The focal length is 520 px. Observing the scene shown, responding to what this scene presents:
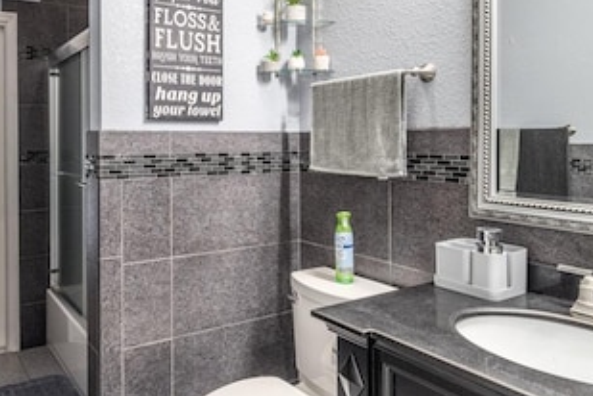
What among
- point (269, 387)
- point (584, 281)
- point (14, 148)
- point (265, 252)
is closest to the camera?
point (584, 281)

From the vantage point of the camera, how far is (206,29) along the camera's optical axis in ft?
5.90

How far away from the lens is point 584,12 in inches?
54.1

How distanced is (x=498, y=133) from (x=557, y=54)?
239 mm

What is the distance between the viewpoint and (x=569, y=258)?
143 centimetres

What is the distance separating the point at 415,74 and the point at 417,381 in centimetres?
91

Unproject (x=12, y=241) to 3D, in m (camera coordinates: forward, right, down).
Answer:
(2.78, -1.65, 0.25)

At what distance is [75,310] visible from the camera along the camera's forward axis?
98.5 inches

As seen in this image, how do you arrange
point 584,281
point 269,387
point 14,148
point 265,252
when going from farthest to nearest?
point 14,148 → point 265,252 → point 269,387 → point 584,281

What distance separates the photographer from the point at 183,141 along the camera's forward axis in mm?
1782

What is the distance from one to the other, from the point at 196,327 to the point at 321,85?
98cm

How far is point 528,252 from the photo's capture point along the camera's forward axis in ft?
4.89

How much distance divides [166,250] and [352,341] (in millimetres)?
809

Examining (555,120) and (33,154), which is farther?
(33,154)

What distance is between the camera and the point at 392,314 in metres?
1.28

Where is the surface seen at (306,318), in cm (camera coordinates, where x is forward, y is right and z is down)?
(180, 1, 39)

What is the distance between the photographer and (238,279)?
1.98 m

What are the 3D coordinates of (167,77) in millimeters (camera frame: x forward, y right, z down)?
(1704, -449, -415)

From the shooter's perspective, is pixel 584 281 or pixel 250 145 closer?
pixel 584 281

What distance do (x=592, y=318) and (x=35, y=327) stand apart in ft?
9.08

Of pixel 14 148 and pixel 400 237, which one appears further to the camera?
pixel 14 148

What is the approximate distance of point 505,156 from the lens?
1.52 metres

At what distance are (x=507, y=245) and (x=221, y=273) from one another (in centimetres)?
94
